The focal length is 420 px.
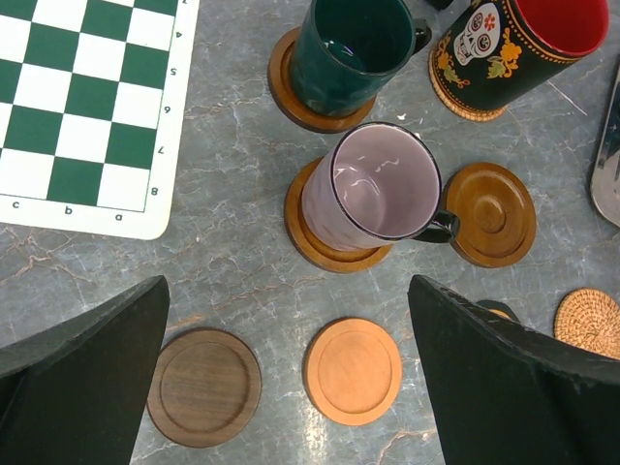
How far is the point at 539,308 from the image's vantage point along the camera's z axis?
0.443 metres

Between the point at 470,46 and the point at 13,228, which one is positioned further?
the point at 470,46

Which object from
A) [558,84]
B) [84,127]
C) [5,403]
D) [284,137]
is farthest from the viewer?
[558,84]

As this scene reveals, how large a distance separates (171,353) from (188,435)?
6.3 centimetres

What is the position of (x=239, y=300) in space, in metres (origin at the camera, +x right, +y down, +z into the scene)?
(-0.059, 0.057, 0.350)

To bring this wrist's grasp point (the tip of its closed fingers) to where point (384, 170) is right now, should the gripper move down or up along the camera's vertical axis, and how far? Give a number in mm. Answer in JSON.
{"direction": "up", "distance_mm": 72}

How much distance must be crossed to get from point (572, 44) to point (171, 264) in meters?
0.407

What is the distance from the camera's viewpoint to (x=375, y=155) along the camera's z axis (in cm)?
34.9

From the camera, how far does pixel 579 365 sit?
73 millimetres

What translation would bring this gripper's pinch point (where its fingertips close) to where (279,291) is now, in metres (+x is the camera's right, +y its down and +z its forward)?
(-0.019, 0.032, 0.213)

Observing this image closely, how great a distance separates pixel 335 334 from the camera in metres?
0.363

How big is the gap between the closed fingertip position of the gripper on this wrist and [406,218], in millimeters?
212

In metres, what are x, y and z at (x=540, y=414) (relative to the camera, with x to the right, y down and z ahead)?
(0.040, 0.031, 0.073)

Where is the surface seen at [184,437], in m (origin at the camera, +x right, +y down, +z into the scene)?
(-0.096, 0.156, 0.313)

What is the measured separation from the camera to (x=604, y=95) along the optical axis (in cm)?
53.3

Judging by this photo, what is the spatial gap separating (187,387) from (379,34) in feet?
1.099

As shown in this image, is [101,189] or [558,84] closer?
[101,189]

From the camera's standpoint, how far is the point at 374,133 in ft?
1.039

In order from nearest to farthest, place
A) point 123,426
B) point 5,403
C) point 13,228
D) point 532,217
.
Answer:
point 5,403 < point 123,426 < point 13,228 < point 532,217

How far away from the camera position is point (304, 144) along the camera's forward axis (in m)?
0.394

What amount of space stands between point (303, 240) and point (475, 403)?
0.272m

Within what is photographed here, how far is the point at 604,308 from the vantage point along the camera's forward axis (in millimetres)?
463

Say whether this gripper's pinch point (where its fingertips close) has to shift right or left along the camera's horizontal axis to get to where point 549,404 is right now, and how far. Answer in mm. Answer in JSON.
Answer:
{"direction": "right", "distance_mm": 48}

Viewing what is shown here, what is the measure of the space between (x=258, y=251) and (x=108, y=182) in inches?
5.31

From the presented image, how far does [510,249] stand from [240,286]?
275 mm

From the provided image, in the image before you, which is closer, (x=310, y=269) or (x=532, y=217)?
(x=310, y=269)

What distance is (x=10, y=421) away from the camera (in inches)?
2.49
